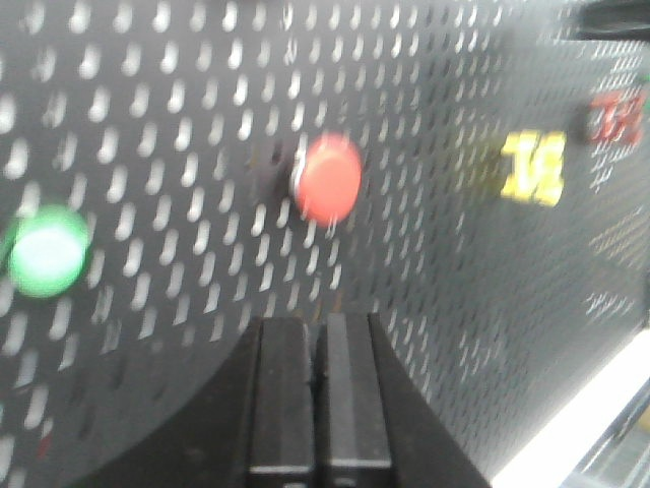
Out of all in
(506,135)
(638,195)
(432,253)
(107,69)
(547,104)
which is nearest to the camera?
(107,69)

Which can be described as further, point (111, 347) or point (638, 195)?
point (638, 195)

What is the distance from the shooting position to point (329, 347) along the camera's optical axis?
9.6 centimetres

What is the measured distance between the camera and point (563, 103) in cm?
44.2

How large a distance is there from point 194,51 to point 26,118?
71mm

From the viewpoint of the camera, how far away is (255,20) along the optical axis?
0.230 meters

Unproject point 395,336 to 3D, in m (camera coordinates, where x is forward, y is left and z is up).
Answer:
(0.333, -0.055, -0.076)

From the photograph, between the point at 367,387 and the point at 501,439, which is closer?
the point at 367,387

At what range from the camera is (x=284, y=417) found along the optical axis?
0.254 feet

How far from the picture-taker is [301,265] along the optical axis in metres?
0.271

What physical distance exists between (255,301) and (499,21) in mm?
265

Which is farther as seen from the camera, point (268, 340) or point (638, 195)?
point (638, 195)

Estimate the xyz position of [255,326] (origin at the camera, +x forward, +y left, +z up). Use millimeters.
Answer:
(103, 12, -22)

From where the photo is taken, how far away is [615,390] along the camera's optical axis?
58.1 cm

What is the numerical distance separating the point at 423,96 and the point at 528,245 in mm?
201

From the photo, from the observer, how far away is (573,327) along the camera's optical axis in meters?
0.522

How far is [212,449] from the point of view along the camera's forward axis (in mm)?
68

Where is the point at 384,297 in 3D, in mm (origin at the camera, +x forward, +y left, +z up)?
(321, -45, -49)

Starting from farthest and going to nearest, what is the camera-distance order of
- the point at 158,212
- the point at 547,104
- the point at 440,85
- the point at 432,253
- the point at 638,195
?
the point at 638,195
the point at 547,104
the point at 432,253
the point at 440,85
the point at 158,212

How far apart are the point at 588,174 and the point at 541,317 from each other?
15.0cm

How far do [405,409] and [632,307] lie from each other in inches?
27.13

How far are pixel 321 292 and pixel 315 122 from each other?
0.311 ft

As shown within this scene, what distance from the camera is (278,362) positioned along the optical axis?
9.1 cm
